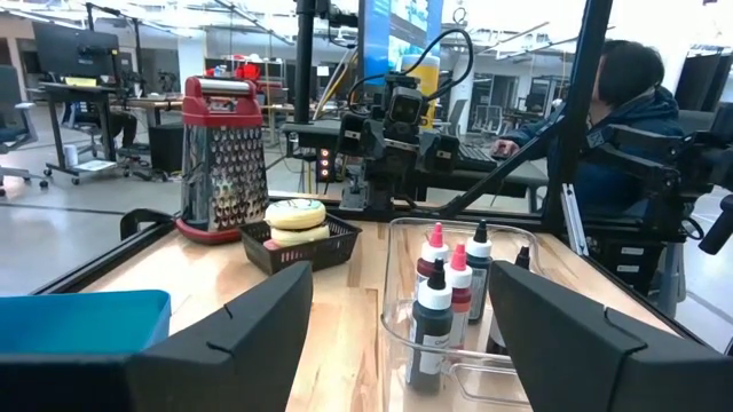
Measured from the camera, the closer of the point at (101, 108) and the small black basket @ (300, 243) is the small black basket @ (300, 243).
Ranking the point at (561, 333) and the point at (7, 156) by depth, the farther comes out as the point at (7, 156).
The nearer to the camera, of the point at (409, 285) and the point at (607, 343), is the point at (607, 343).
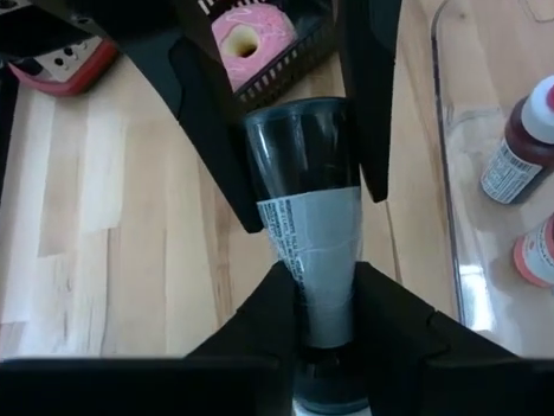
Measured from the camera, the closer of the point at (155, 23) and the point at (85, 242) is the point at (155, 23).
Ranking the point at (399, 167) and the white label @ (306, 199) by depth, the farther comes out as the point at (399, 167).
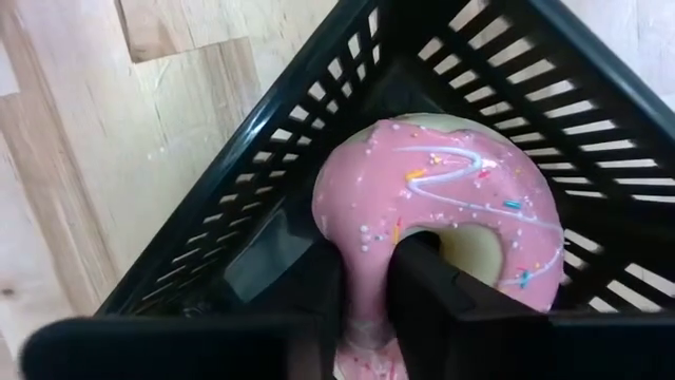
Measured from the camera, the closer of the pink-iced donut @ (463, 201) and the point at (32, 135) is the pink-iced donut @ (463, 201).
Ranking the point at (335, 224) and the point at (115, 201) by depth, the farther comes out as the point at (115, 201).
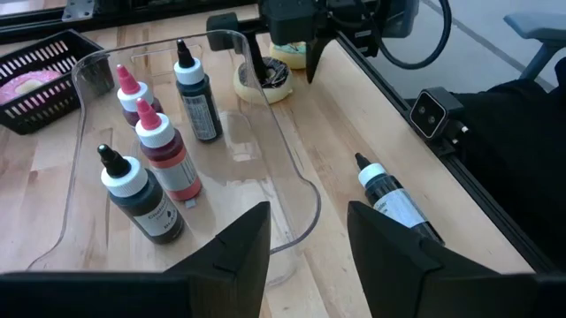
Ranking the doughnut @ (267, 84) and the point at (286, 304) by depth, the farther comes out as the doughnut @ (267, 84).
